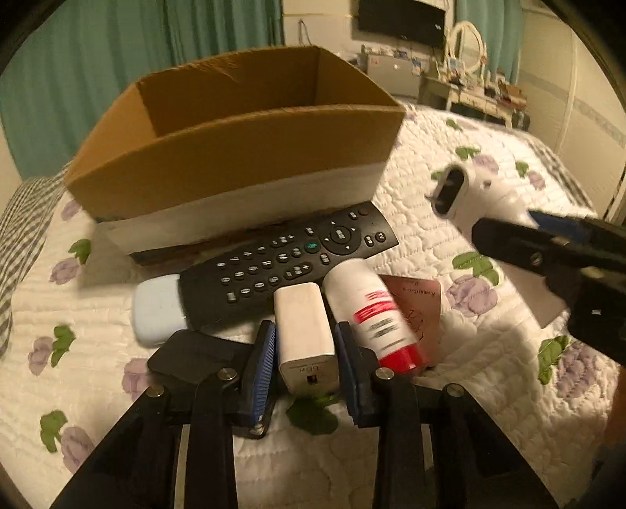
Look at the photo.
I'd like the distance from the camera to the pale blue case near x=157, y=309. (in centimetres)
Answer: 13.8
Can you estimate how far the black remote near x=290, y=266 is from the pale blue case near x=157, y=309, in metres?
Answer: 0.094
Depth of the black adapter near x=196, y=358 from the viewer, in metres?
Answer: 0.109
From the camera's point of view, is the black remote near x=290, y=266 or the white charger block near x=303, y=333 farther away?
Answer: black remote
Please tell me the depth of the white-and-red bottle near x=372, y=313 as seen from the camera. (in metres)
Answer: 0.117
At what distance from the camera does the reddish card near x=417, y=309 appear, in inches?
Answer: 6.0
